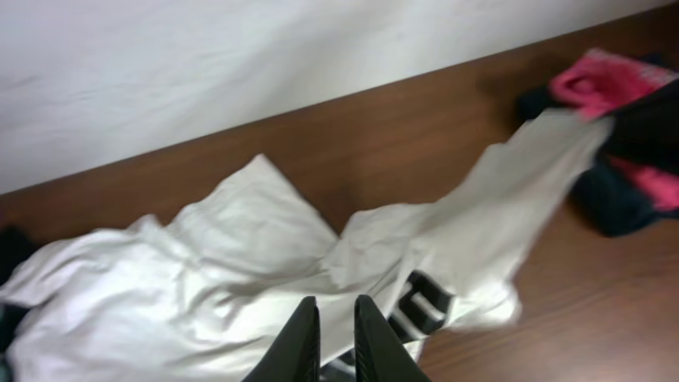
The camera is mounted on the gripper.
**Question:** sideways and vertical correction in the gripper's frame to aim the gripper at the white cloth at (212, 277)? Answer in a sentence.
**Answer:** The sideways and vertical offset from the gripper's axis to the white cloth at (212, 277) is 16.3 cm to the left and 21.9 cm down.

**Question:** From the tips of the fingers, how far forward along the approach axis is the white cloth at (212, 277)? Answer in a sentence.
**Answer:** To be level with the white cloth at (212, 277), the gripper must still advance 27.5 cm.

